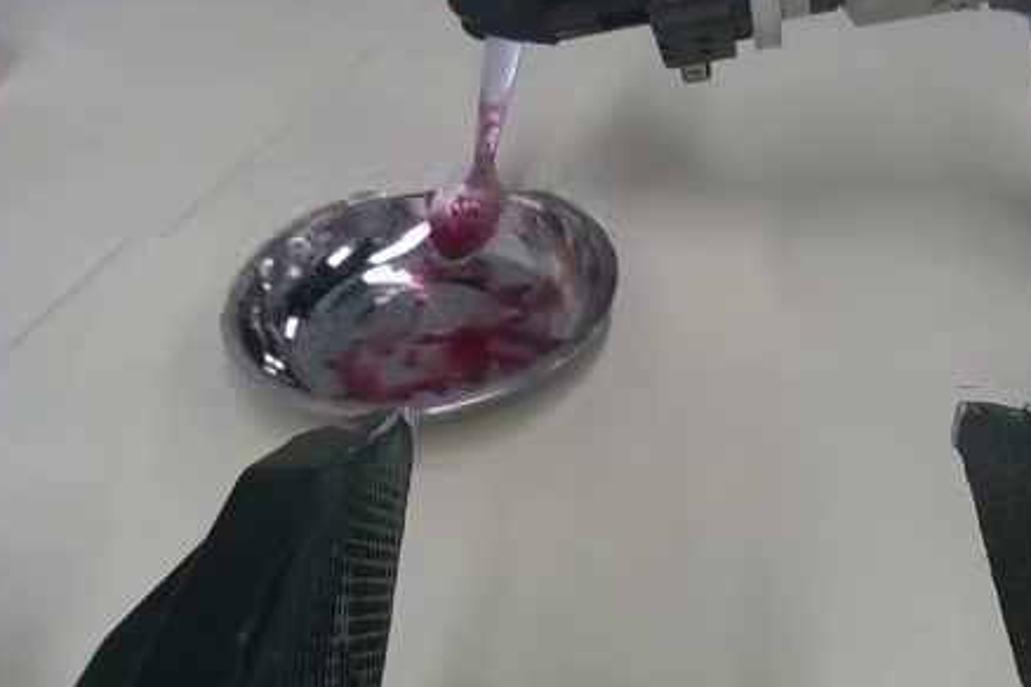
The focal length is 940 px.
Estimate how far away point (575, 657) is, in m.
0.242
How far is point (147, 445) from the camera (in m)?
0.310
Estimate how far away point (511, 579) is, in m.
0.262
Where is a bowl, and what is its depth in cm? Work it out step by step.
Position in the image: (347, 316)
Edges: (227, 305), (610, 305)
Apparent size = 610 - 227 = 383 px
True size: about 13.4 cm
Distance = focal length * true size / apparent size = 940 * 13.4 / 383 = 32.9 cm
